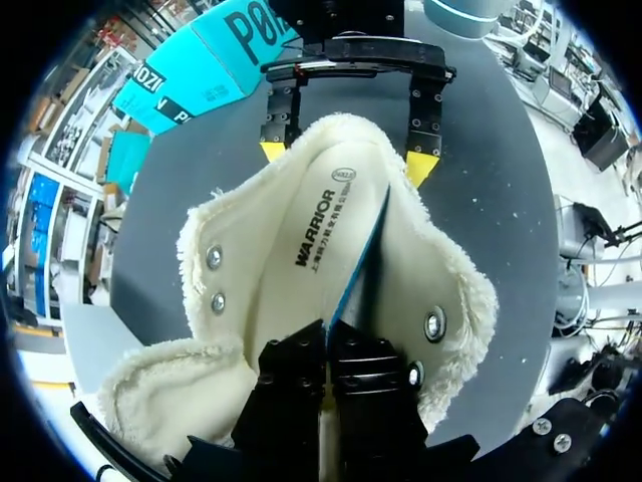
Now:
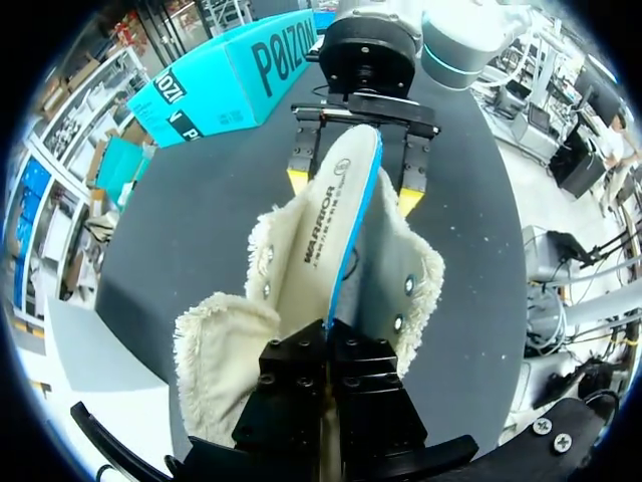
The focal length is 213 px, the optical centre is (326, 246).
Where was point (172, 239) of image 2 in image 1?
[168, 229]
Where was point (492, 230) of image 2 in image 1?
[521, 205]
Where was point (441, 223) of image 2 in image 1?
[461, 193]
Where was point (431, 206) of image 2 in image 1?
[449, 172]
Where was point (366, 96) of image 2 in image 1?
[348, 39]
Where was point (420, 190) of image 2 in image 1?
[434, 153]
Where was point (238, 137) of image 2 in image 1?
[227, 111]
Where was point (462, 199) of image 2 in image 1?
[486, 164]
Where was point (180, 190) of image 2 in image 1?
[173, 176]
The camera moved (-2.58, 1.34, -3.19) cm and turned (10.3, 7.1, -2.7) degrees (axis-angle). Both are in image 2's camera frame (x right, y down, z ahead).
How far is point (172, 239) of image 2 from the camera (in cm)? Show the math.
In image 1: (168, 229)
Lens distortion: too large to triangulate
Depth ≈ 22.2 cm
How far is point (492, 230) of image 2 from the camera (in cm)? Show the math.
In image 1: (521, 205)
Lens distortion: too large to triangulate
Depth ≈ 18.8 cm
